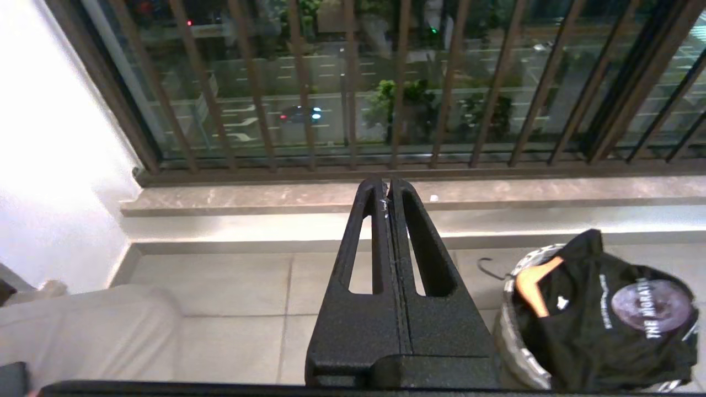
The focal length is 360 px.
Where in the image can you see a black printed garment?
(600,330)

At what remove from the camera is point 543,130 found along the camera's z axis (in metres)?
1.09

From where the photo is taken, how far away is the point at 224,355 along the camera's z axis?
3.602ft

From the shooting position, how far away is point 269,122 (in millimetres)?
1046

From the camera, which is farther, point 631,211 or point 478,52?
point 631,211

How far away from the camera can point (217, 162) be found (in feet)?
3.81

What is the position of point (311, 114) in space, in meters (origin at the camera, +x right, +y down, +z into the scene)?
(-0.118, -0.241, 1.022)

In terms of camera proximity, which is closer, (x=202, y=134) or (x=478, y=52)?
(x=478, y=52)

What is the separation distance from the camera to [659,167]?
44.51 inches

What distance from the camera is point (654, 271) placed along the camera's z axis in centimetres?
82.2

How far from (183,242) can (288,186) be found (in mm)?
449

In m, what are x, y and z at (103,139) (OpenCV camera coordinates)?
(-0.705, -0.170, 1.021)

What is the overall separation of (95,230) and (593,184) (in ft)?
5.19

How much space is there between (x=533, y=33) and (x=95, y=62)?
1.09 metres

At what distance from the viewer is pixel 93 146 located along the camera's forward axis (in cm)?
99.5

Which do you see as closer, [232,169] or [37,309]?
[37,309]

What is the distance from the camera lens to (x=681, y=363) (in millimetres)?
724

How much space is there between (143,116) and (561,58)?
117.6 cm

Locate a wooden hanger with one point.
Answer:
(531, 284)
